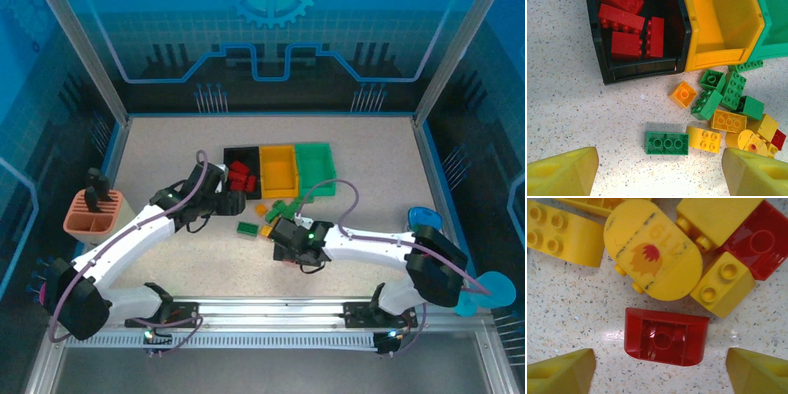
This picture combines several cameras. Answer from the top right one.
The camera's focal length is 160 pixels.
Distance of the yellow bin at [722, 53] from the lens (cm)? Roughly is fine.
That's 25 centimetres.

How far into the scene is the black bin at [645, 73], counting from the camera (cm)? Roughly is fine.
23 centimetres.

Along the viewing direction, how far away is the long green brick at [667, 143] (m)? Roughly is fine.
About 0.24 metres from the camera.

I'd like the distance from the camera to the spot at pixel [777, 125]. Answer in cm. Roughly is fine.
I'd estimate 27 centimetres.

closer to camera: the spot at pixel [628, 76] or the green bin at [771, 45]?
The spot at pixel [628, 76], it seems.

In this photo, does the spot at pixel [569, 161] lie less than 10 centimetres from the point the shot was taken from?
Yes.

